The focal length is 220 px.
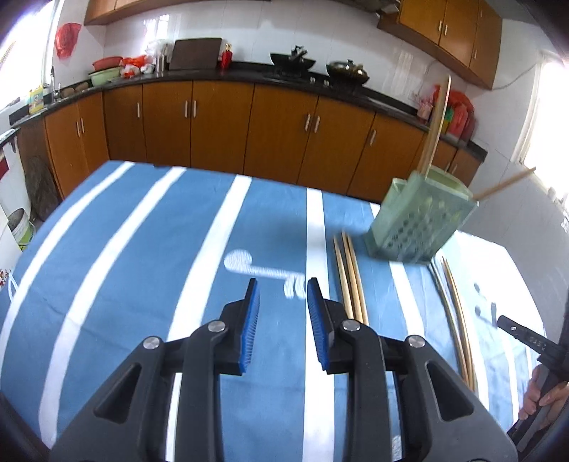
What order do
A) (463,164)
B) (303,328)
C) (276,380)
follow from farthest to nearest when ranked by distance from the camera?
(463,164) > (303,328) > (276,380)

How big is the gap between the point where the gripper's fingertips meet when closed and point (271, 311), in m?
0.097

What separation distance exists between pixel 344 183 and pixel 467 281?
128.5cm

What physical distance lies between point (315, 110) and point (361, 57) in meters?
0.852

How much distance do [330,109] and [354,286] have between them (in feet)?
4.000

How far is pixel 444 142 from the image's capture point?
1.206m

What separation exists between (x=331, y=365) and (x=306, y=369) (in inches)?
5.41

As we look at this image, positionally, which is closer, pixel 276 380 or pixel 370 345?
pixel 370 345

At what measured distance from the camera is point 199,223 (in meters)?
0.285

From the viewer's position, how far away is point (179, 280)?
21.6 cm

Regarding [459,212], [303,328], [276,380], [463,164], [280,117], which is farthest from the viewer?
[463,164]

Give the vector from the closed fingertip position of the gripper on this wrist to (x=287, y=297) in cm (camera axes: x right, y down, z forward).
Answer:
(0.5, 3.7, 10.0)

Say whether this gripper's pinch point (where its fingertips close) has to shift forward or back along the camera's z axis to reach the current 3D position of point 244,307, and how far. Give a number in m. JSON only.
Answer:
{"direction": "back", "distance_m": 0.039}

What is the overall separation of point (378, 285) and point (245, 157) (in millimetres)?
1297

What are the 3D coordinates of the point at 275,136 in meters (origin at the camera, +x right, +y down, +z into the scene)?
(-0.052, -0.598, 1.277)

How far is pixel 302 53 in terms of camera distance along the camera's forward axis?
3.252 feet

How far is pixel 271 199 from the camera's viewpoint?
0.357m

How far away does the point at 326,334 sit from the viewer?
0.243 ft

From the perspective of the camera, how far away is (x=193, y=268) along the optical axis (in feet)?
0.763

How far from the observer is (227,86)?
1.040 meters

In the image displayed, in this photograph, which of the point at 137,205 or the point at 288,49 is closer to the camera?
the point at 137,205

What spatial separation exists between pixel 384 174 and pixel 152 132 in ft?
5.527

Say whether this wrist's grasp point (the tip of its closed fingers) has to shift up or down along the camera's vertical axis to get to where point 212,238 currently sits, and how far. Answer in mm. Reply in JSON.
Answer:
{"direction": "up", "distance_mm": 27}

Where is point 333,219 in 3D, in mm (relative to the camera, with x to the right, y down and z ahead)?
(82, -22, 354)

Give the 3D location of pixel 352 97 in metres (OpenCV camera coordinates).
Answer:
(0.423, -0.822, 1.104)

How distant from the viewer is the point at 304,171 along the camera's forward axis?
4.766 ft

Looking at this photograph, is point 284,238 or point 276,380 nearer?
point 276,380
